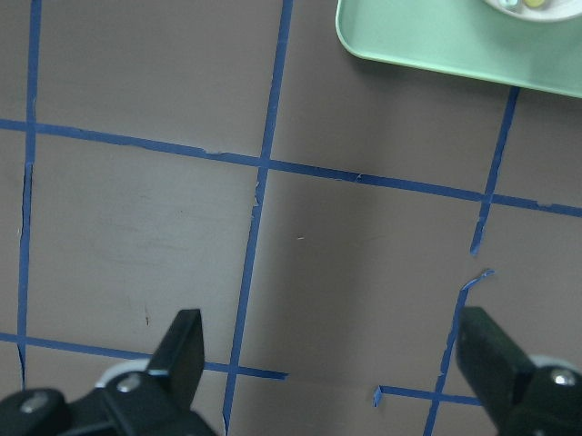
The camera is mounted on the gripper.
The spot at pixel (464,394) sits forty-nine centimetres from the camera.
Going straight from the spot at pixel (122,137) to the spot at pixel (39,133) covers eight centimetres.
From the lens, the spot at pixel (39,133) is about forty-two centimetres away.
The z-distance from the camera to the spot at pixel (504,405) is eleven centimetres.
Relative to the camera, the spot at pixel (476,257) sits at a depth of forty-six centimetres.
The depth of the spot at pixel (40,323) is forty-six centimetres.
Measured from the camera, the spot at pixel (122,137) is forty-two centimetres away.
